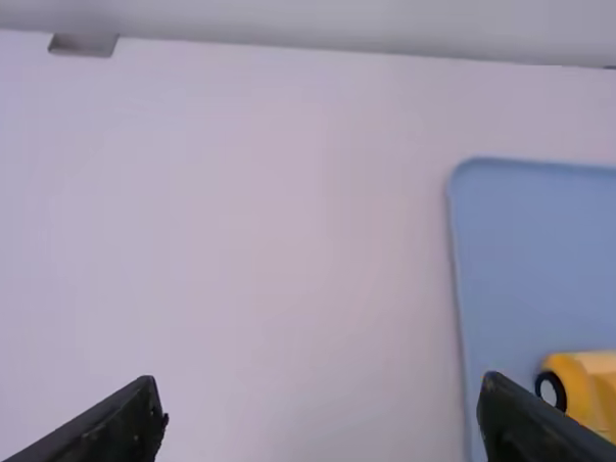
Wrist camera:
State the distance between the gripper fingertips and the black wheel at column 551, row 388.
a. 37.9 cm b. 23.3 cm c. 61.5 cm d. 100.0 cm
b.

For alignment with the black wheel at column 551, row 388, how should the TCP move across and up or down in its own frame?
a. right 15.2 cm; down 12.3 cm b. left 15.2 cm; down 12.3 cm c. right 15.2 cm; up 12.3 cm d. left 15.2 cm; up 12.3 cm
a.

